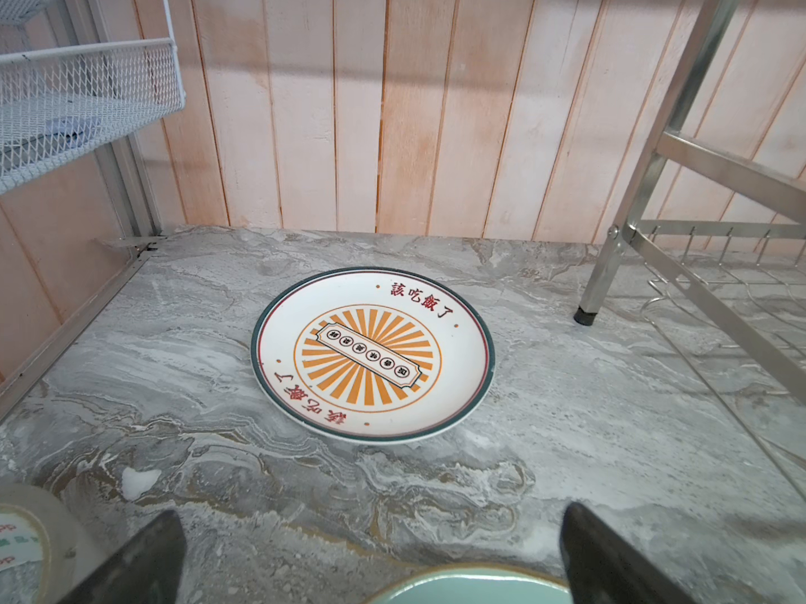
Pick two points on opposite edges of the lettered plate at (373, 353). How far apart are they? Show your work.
Physical span ≈ 17.4 cm
Opposite edges: (251, 355), (494, 355)
Span in the image = 494 − 251 = 243 px
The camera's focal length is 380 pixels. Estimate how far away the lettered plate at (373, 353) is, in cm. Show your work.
Depth = focal length × physical span / span in the image = 380 × 17.4 / 243 = 27.2 cm
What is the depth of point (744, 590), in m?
0.185
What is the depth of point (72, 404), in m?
0.252
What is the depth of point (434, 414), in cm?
24.5
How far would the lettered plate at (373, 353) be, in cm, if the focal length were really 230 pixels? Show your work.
Depth = focal length × physical span / span in the image = 230 × 17.4 / 243 = 16.5 cm
